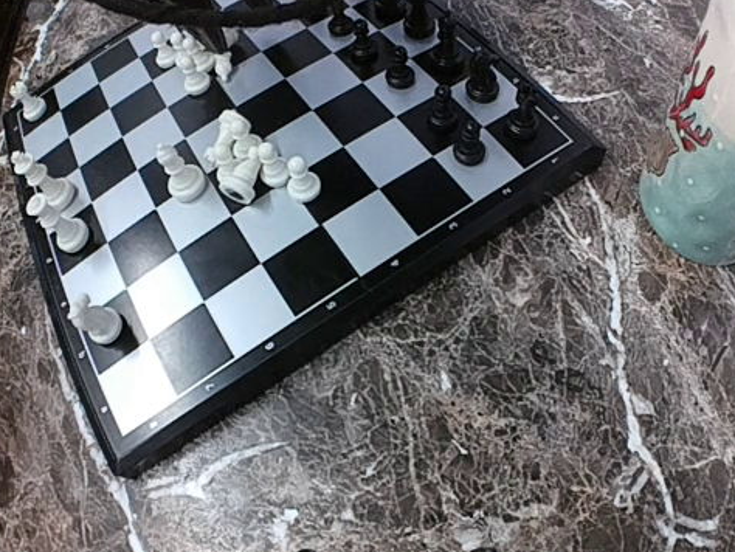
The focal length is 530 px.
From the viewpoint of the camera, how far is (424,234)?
0.775ft

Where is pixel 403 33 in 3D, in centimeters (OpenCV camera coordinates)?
(2.0, -14.3, 29.1)

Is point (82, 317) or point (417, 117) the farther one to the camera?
point (417, 117)

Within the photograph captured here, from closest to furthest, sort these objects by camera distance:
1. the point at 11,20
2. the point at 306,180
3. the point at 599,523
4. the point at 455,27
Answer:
1. the point at 599,523
2. the point at 306,180
3. the point at 455,27
4. the point at 11,20

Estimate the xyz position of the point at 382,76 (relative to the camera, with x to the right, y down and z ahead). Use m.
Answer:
(0.007, -0.109, 0.277)

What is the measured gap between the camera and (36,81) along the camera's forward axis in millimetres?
348

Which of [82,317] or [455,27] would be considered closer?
[82,317]

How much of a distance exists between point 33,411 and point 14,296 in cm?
7.4

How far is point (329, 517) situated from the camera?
20.7 cm

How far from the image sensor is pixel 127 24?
0.36 m

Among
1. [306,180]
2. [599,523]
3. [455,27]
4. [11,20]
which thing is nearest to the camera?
[599,523]

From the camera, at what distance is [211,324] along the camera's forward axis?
9.06 inches

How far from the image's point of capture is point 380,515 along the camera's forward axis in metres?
0.20

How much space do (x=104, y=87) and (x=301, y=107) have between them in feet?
0.47

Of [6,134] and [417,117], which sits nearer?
[417,117]

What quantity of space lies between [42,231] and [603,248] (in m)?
0.30

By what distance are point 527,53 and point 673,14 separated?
0.13m

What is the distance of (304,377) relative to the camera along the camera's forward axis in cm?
23.3

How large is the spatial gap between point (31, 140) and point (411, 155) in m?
0.25

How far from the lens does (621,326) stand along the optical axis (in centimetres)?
22.6

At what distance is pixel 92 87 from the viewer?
308mm

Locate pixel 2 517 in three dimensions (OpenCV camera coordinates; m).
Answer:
(-0.198, 0.125, 0.218)

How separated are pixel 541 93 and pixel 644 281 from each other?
11.2 centimetres
